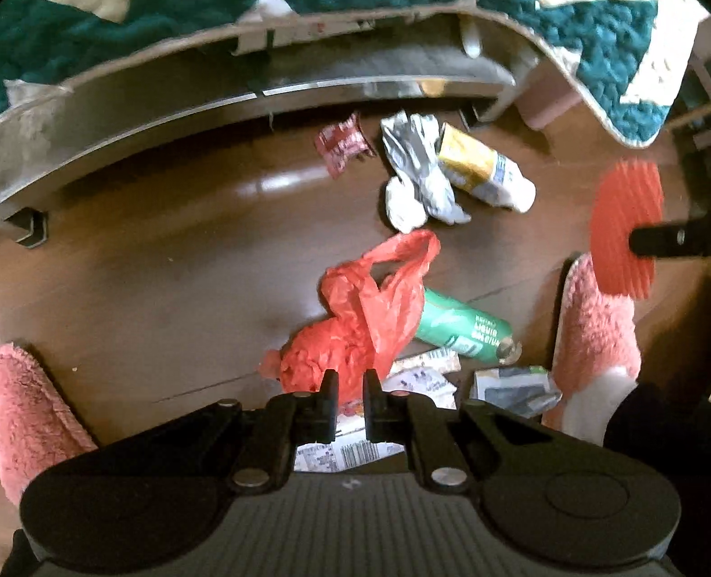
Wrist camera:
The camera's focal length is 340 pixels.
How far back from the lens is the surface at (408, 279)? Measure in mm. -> 267 mm
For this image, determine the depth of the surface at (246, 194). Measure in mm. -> 307 mm
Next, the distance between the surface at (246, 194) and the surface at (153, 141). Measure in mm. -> 109 mm
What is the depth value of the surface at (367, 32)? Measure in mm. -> 240 mm
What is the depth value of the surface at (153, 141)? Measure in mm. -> 220 mm
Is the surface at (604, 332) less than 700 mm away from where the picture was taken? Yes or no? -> Yes
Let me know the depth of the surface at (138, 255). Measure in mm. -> 275 mm
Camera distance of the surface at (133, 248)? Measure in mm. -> 275 mm
